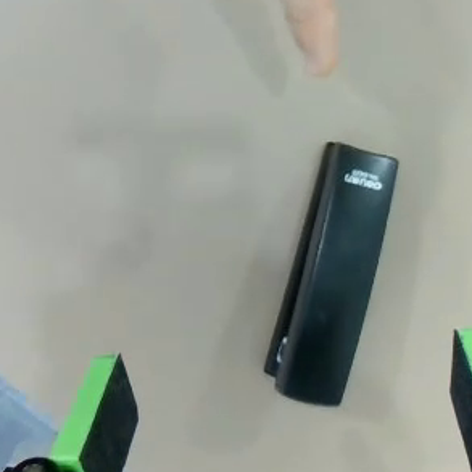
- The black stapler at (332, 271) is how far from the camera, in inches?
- 9.3 inches.
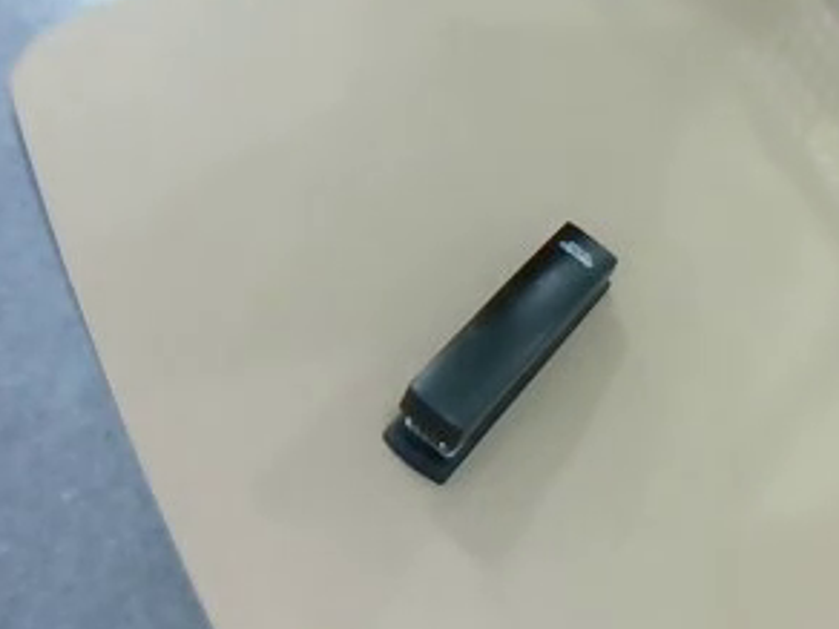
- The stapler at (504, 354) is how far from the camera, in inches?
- 15.5 inches.
